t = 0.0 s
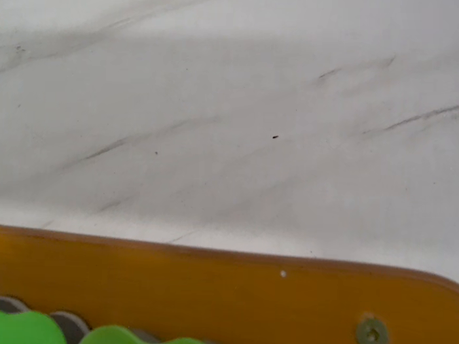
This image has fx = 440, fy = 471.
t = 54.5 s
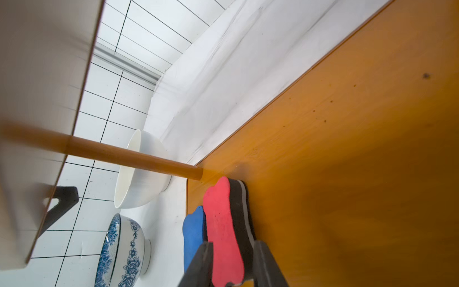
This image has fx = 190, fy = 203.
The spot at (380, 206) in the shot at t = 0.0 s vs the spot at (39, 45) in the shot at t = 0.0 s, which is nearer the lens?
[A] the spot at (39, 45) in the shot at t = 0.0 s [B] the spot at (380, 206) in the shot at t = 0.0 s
[B]
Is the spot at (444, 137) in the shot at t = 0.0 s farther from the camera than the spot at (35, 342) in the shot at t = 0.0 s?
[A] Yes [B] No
[A]
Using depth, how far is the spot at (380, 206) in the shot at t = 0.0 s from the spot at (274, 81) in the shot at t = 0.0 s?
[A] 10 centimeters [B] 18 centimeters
[A]
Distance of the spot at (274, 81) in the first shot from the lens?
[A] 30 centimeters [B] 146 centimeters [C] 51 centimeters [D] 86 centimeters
[A]
